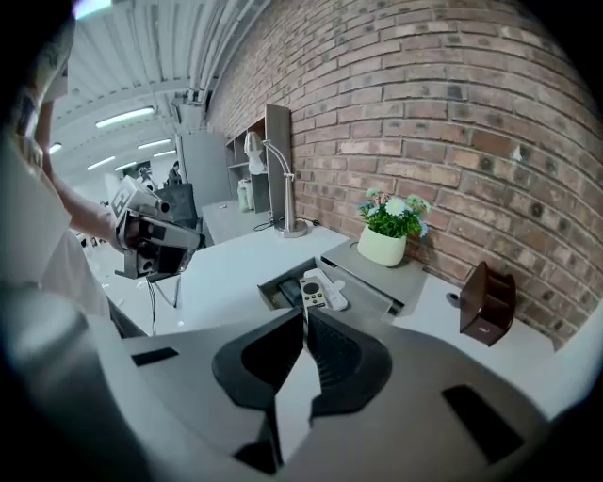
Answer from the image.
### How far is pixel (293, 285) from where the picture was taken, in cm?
Looks like 32.7 centimetres.

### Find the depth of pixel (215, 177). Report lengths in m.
Close to 1.437 metres.

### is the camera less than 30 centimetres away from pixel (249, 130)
no

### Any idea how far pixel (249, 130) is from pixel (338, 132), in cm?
Around 57.9 centimetres, point to point.

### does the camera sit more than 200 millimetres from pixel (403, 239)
yes

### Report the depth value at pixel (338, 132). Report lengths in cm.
45.2 centimetres, roughly.

